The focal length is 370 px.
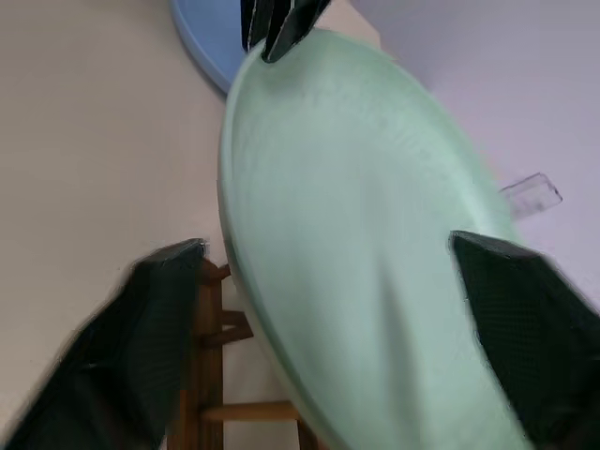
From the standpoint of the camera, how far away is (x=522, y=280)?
0.071 metres

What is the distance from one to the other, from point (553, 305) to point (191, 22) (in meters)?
0.339

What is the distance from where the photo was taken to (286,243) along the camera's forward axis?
0.418 ft

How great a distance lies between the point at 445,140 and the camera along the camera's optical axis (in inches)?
8.52

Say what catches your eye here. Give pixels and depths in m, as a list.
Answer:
- green plate [356,215]: 0.161 m

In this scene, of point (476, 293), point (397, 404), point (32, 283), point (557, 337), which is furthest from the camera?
point (32, 283)

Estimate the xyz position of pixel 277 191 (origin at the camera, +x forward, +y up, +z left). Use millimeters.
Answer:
(133, 12, 6)

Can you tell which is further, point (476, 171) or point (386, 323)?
point (476, 171)

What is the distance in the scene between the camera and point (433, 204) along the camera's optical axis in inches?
8.19

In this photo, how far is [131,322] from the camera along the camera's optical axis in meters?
0.063

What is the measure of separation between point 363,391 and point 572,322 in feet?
0.254

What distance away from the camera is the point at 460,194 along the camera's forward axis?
0.700 feet

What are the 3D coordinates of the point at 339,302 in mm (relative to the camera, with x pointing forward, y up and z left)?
(134, -28, -17)

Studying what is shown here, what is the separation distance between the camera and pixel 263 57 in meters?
0.118

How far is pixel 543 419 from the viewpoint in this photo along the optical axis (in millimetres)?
67

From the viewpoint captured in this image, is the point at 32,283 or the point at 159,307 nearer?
the point at 159,307

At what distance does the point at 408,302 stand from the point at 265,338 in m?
0.089

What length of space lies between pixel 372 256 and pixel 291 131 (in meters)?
0.062
